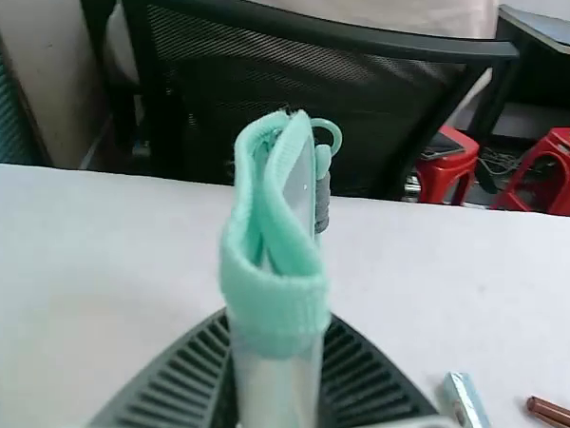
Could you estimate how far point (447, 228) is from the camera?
44.3cm

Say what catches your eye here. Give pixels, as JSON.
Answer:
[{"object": "pouch", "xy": [275, 227]}, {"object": "dark mesh chair", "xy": [301, 74]}]

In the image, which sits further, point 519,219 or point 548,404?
point 519,219

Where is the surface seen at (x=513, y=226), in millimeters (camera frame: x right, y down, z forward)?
(245, 14, 458)

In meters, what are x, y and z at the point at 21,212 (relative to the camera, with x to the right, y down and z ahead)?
(-0.246, -0.001, 0.406)

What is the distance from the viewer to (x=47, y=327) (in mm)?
311

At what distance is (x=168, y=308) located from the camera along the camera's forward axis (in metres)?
0.33

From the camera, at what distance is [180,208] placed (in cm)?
42.6

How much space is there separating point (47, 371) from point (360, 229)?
0.943 feet

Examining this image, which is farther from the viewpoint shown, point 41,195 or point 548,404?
point 41,195

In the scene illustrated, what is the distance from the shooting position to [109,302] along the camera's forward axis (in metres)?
0.33

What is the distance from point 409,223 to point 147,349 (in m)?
0.28

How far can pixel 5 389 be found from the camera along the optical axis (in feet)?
0.89

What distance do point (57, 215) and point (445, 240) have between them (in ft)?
1.23

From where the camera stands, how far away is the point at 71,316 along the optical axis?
0.32 metres

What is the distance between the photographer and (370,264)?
1.280 ft

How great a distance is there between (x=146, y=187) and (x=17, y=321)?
0.18 m

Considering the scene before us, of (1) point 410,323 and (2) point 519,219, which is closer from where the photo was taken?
(1) point 410,323
